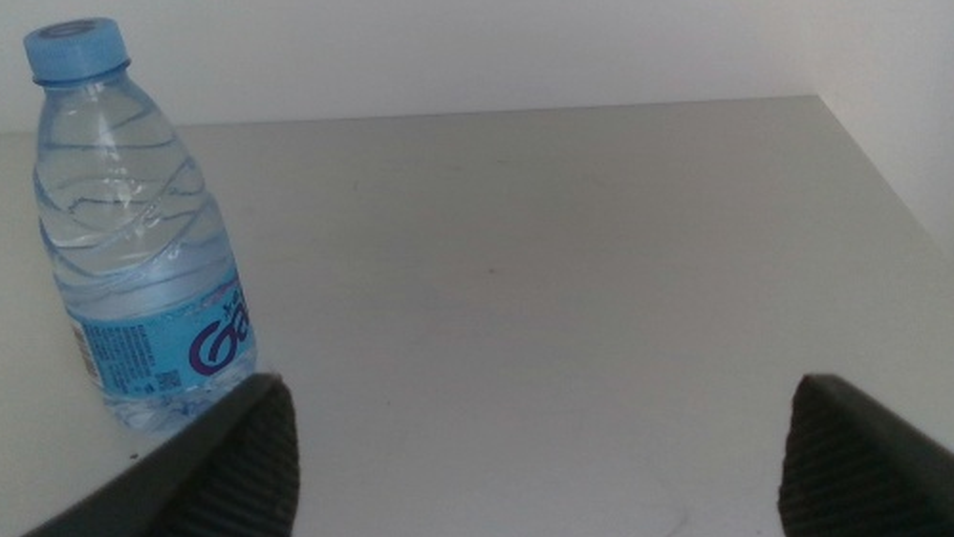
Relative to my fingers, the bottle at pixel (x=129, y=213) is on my left.
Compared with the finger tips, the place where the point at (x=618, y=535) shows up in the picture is lower.
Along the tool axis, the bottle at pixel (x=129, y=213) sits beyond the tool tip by 7.3 in.
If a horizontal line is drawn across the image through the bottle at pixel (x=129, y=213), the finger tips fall below it.
